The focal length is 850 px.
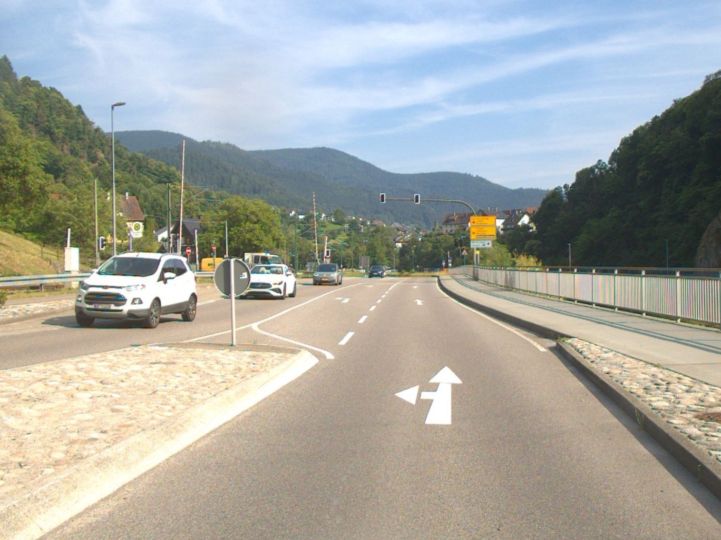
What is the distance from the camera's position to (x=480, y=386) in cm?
1071

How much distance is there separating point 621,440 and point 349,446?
2454mm

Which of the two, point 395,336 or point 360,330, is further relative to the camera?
point 360,330

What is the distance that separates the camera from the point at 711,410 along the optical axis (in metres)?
8.22

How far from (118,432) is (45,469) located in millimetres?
1136

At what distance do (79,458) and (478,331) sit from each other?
48.4ft

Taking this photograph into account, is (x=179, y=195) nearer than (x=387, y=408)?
No

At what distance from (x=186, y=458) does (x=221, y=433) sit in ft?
3.15

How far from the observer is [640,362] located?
12.0 meters

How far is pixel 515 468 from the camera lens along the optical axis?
6.37 meters

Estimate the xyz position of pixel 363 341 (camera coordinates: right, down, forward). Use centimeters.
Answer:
(7, 133, 1675)

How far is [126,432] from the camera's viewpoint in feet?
22.0

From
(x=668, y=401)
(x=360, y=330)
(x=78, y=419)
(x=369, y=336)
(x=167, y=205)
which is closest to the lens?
(x=78, y=419)

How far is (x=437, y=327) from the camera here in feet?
67.3

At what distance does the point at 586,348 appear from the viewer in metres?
14.1

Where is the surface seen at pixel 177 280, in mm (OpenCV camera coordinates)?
(-4357, 231, 20438)

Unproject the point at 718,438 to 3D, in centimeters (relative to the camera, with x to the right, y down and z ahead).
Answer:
(294, 132, 691)

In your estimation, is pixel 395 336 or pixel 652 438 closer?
pixel 652 438

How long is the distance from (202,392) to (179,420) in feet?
4.83

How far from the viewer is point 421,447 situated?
699cm

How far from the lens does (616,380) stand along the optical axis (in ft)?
34.2

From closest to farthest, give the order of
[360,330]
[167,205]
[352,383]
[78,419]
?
[78,419], [352,383], [360,330], [167,205]

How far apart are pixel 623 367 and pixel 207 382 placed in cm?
567
